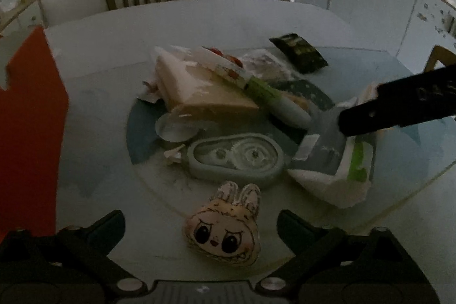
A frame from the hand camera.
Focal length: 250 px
Query: Which has the lower depth value, the cream bunny-face plush @ (x=223, y=230) or the green-white tube @ (x=275, y=99)?
Result: The cream bunny-face plush.
Query: To pick up the cream bunny-face plush @ (x=223, y=230), how wide is it across?
Result: The cream bunny-face plush @ (x=223, y=230): about 0.044 metres.
Query: Say which is nearer to the lens: the beige wedge box @ (x=200, y=89) or the black packet @ (x=298, y=52).
Result: The beige wedge box is in front.
Query: Quick one: depth of the red cardboard box @ (x=8, y=139)?
Result: About 0.133 metres.
Query: Looking at this photo, what's the depth of the round table @ (x=269, y=14)?
Result: Looks like 0.465 metres.
